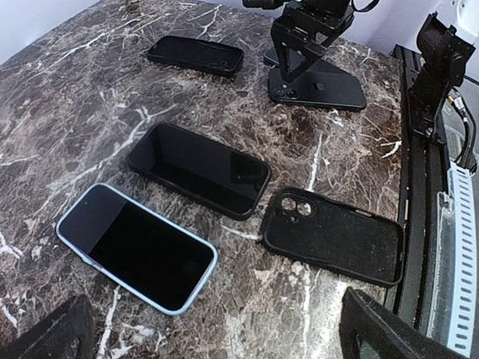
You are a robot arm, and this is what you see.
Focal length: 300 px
Q1. teleop check: sideways distance from claw to the black rubbery phone case at pixel 340,238 in centimetres?
A1. Measured left/right from the fingertips, the black rubbery phone case at pixel 340,238 sits 12.6 cm to the right.

Q2. How far is the black rubbery phone case at pixel 340,238 beyond where the jaws currently end, along the gripper axis in centimetres?
A2. To be level with the black rubbery phone case at pixel 340,238, the gripper must still advance 15.7 cm.

